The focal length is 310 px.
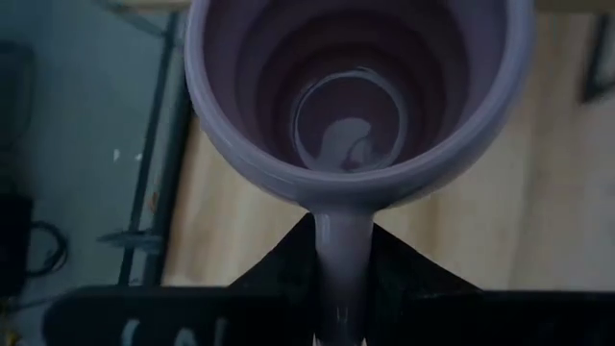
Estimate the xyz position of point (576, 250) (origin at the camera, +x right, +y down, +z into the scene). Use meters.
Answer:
(0.219, 0.061, 0.253)

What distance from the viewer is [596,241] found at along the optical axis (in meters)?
0.25

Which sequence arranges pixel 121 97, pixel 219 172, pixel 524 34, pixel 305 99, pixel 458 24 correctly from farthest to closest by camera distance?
pixel 121 97, pixel 219 172, pixel 305 99, pixel 458 24, pixel 524 34

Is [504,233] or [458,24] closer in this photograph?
[458,24]

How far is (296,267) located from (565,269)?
291 millimetres

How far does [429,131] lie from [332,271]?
0.07 meters

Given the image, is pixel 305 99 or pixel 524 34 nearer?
pixel 524 34

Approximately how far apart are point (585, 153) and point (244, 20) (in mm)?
302

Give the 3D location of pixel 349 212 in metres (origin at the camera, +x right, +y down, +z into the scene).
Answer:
(0.009, 0.008, 0.072)

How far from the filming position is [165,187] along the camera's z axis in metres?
0.39

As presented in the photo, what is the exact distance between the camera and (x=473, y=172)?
11.30 inches

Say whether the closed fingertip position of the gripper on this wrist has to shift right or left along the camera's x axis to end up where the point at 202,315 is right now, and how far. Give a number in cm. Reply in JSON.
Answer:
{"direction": "left", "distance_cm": 2.2}

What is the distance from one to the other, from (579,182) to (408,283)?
28.5 cm

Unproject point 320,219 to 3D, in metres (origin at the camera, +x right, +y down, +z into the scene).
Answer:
(0.003, 0.010, 0.074)

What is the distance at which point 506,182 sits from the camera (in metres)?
0.28

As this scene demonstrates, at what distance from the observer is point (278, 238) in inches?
13.30

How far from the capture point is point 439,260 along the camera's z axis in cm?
29.1

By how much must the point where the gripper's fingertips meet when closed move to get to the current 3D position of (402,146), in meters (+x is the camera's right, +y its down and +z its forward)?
(0.028, -0.031, 0.020)

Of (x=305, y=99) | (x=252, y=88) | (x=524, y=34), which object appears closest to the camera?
(x=524, y=34)

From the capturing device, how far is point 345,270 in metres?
0.07

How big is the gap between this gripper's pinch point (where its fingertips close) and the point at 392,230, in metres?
0.21

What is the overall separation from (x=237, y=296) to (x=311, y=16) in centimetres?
9.8

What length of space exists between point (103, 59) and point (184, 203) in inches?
64.54

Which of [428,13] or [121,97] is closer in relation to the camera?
[428,13]

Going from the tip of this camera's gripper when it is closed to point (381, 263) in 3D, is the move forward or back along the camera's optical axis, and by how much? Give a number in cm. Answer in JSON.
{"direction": "back", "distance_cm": 3.8}

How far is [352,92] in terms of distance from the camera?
13.2cm

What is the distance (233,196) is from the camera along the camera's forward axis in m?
0.36
